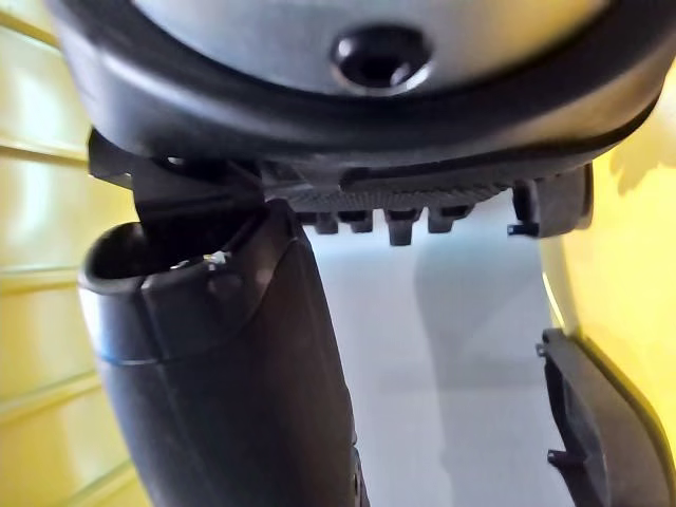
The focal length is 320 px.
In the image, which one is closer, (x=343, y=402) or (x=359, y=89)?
(x=359, y=89)

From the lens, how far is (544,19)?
4.4 cm

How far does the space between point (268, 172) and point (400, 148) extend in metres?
0.029

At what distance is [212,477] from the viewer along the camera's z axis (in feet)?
0.215

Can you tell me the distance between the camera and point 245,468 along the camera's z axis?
64 millimetres

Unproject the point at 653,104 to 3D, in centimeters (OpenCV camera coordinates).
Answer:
(6.4, -3.2, 6.4)

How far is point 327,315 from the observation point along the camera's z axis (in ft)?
0.290

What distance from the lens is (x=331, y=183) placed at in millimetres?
72

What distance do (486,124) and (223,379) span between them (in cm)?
6.3

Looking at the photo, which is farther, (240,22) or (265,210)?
(265,210)

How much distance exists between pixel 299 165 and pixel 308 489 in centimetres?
7.3

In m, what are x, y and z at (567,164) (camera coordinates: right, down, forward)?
(0.045, -0.019, 0.064)

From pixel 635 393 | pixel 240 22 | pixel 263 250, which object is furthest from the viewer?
pixel 635 393

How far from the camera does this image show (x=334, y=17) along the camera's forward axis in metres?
0.043

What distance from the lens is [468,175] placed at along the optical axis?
0.065 meters

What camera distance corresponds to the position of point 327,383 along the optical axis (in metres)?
0.079

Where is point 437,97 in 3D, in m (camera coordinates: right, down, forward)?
(0.016, -0.027, 0.053)

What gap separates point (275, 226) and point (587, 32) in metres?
0.063

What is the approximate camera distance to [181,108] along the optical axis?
0.051 metres

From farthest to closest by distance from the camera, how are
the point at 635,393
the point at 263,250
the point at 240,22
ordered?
the point at 635,393
the point at 263,250
the point at 240,22

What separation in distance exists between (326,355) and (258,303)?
0.093ft

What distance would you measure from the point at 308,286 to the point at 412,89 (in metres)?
0.047
